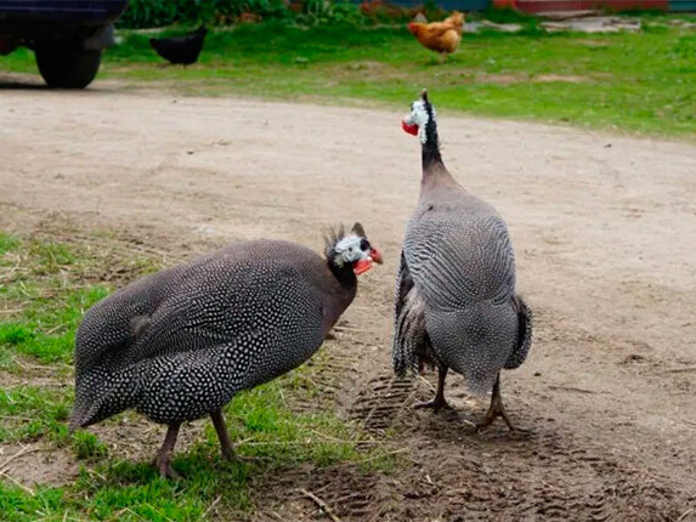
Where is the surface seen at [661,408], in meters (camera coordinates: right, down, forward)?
(1.08, 0.51, 4.63)

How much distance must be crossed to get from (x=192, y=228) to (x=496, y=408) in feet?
8.97

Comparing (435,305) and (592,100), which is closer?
(435,305)

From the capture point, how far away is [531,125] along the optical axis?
10429 millimetres

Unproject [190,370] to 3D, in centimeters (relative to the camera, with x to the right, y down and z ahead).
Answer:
(-45, 32, 387)

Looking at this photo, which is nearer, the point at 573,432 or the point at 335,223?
the point at 573,432

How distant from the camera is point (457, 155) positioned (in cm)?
882

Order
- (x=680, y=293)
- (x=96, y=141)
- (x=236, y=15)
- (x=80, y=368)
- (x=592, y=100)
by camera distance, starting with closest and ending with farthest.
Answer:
(x=80, y=368) < (x=680, y=293) < (x=96, y=141) < (x=592, y=100) < (x=236, y=15)

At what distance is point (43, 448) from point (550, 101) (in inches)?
333

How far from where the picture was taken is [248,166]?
27.1 ft

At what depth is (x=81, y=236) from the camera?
655 cm

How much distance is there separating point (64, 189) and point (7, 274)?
182 cm

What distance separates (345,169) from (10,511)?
15.9ft

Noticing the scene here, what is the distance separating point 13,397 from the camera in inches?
176

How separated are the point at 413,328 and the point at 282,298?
0.52 meters

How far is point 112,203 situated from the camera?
7298 mm

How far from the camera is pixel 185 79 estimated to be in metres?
13.5

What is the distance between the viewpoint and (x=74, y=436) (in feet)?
13.7

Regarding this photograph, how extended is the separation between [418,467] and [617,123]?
22.8 feet

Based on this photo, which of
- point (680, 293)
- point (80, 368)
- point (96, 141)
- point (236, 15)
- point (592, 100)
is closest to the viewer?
point (80, 368)

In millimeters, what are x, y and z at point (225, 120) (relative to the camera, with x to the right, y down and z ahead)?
(-917, -1049, 10050)

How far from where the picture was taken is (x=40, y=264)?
19.7 ft
